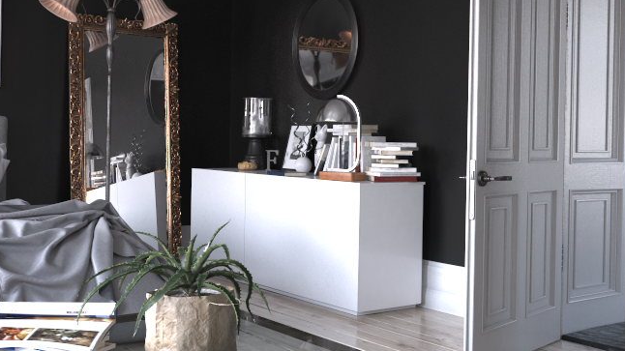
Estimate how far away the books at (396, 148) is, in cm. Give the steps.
Opposite edges: (372, 148), (416, 147)
Real size ~ 31.2 cm
Size in pixels = sqrt((416 - 372)**2 + (148 - 147)**2) = 44 px
Focal length ~ 860 px
Distance = focal length * real size / size in pixels = 860 * 31.2 / 44 = 609.8 cm
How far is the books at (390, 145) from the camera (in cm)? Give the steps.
Opposite edges: (369, 144), (416, 145)
Real size ~ 32.9 cm
Size in pixels = sqrt((416 - 369)**2 + (145 - 144)**2) = 47 px
Distance = focal length * real size / size in pixels = 860 * 32.9 / 47 = 602.0 cm
